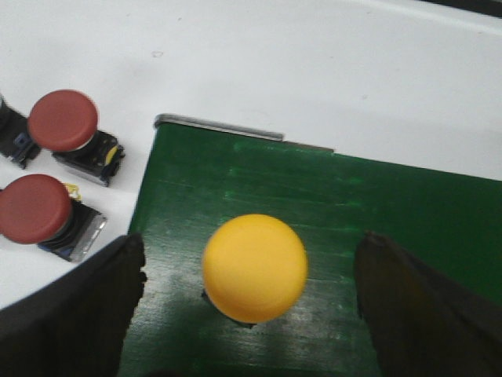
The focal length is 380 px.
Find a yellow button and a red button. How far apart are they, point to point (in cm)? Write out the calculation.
Yellow button: at (255, 267), depth ≈ 14.0 cm
Red button: at (63, 117), depth ≈ 22.2 cm
Gap in the image plane ≈ 12.7 cm
Depth gap = 22.2 - 14.0 = 8.2 cm
Straight-line distance = √(gap in the image plane² + depth gap²) = √(12.7² + 8.2²) = 15.1 cm
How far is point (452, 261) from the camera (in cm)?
22.2
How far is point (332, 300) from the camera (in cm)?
20.9
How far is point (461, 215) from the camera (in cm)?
23.1
